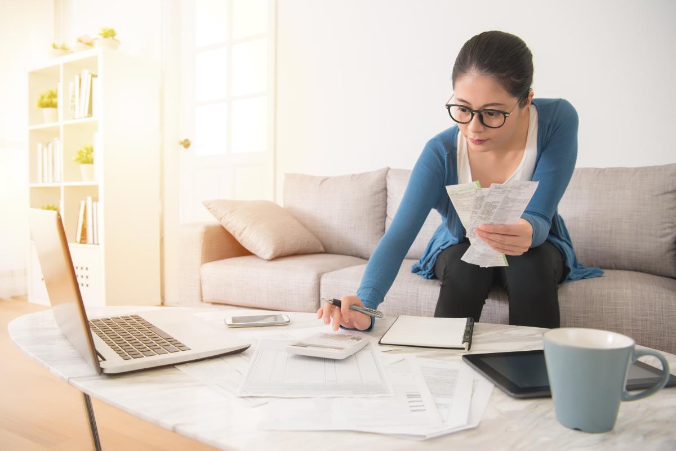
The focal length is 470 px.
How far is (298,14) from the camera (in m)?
2.87

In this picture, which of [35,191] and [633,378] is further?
[35,191]

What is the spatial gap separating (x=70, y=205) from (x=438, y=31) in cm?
256

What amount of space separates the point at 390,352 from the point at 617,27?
1.97m

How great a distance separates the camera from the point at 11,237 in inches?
133

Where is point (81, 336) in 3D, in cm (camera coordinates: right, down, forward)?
(-36, 16, 68)

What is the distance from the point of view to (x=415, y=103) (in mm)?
2502

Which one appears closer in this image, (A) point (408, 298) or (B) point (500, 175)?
(B) point (500, 175)

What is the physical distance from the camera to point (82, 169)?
296 centimetres

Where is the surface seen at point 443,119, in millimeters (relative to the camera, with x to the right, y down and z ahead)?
(536, -543, 2422)

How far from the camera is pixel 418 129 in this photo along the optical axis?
8.20ft

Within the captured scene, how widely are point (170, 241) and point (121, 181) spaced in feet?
1.75

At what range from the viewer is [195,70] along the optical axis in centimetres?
328

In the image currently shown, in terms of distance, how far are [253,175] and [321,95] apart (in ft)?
2.22

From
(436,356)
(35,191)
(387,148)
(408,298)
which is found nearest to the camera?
(436,356)

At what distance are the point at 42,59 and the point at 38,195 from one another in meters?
1.13

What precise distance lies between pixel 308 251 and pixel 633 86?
158cm

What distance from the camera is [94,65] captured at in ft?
10.2

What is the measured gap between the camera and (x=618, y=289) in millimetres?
1393

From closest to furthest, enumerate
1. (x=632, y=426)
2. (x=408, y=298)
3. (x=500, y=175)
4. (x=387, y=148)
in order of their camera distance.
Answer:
1. (x=632, y=426)
2. (x=500, y=175)
3. (x=408, y=298)
4. (x=387, y=148)

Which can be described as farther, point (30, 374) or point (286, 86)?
point (286, 86)

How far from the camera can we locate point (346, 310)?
91 centimetres

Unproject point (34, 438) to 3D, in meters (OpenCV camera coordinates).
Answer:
(-0.82, 0.58, 1.29)
